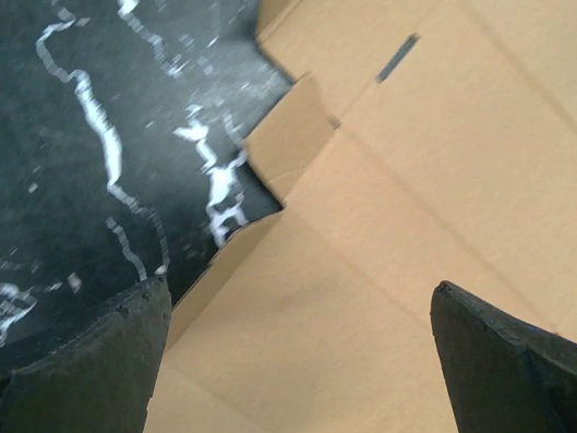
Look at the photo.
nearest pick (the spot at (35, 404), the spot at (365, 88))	spot at (35, 404)
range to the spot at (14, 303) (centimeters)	20.7
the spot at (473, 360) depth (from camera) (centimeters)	10.8
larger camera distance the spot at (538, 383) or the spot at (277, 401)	spot at (277, 401)
